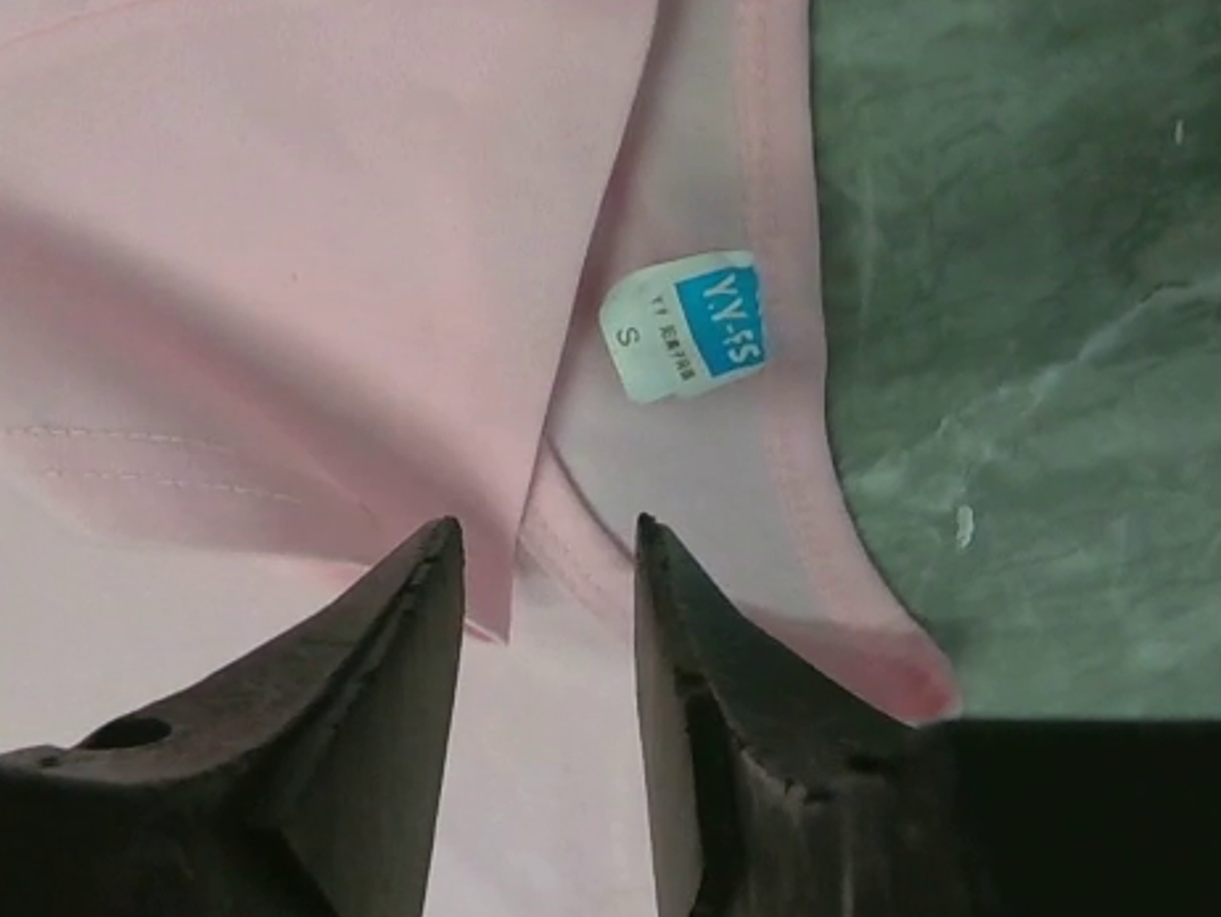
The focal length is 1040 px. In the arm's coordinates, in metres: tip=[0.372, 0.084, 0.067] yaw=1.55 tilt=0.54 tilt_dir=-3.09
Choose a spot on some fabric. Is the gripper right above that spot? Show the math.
Fabric: at (199, 159)
Going straight down, the gripper lands at: (568, 424)
Offset right in the picture ≈ -0.065 m
Offset up in the picture ≈ 0.050 m
Picture right, in the arm's axes = (cos(yaw), sin(yaw)) = (cos(1.55), sin(1.55)) = (0.021, 1.000)
Picture up, in the arm's axes = (-sin(yaw), cos(yaw)) = (-1.000, 0.021)
Move = offset right × picture right + offset up × picture up = -0.065 × (0.021, 1.000) + 0.050 × (-1.000, 0.021) = (-0.051, -0.064) m
Goal = tip + move = (0.372, 0.084) + (-0.051, -0.064) = (0.321, 0.020) m
Length of the move = √((-0.051)² + (-0.064)²) = 0.082 m
Lined up (within 0.02 m)? 0.082 ≥ 0.02, so no
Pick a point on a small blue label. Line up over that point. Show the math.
Small blue label: at (722, 299)
Going straight down, the gripper lands at: (568, 424)
Offset right in the picture ≈ 0.028 m
Offset up in the picture ≈ 0.025 m
Picture right, in the arm's axes = (cos(yaw), sin(yaw)) = (cos(1.55), sin(1.55)) = (0.021, 1.000)
Picture up, in the arm's axes = (-sin(yaw), cos(yaw)) = (-1.000, 0.021)
Move = offset right × picture right + offset up × picture up = 0.028 × (0.021, 1.000) + 0.025 × (-1.000, 0.021) = (-0.024, 0.029) m
Goal = tip + move = (0.372, 0.084) + (-0.024, 0.029) = (0.348, 0.113) m
Length of the move = √((-0.024)² + 0.029²) = 0.038 m
Lined up before moving (within 0.02 m)? 0.038 ≥ 0.02, so no
